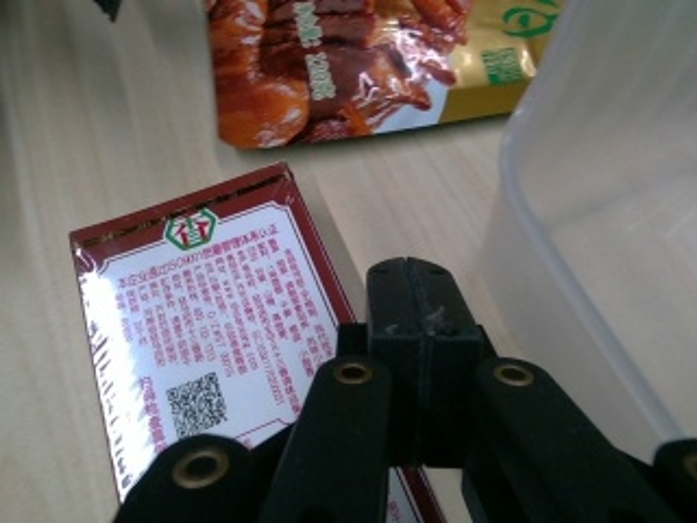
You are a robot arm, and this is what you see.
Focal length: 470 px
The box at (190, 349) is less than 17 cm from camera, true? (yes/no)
yes
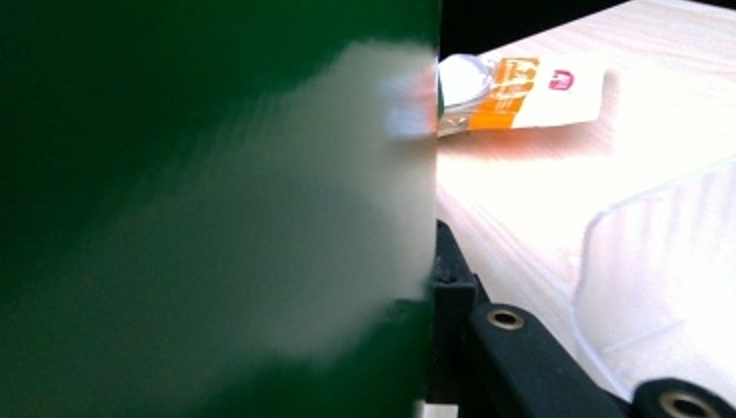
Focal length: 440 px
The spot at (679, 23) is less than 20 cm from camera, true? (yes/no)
no
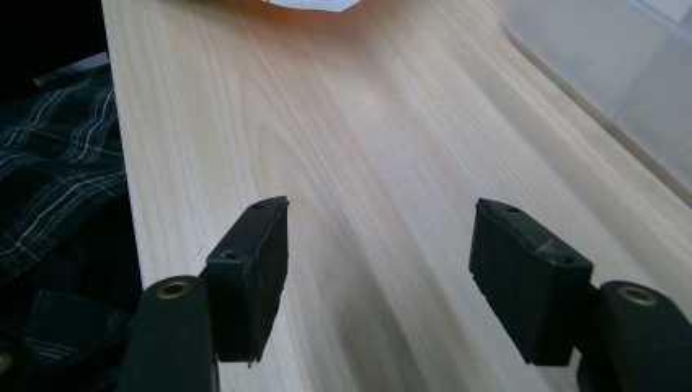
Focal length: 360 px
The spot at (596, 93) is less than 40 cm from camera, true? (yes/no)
yes
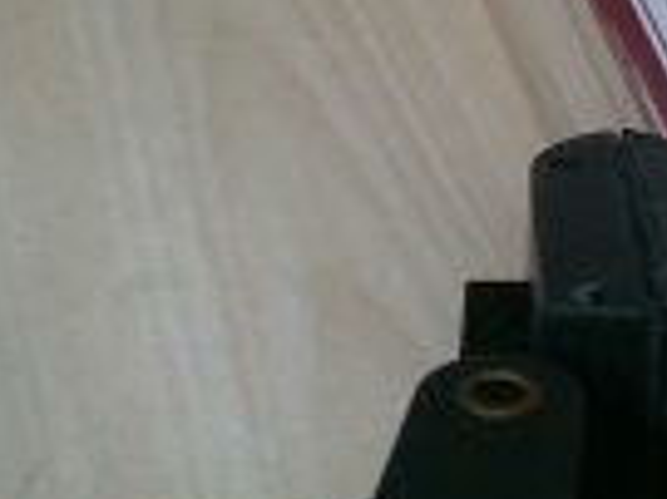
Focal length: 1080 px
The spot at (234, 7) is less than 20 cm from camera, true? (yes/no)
yes
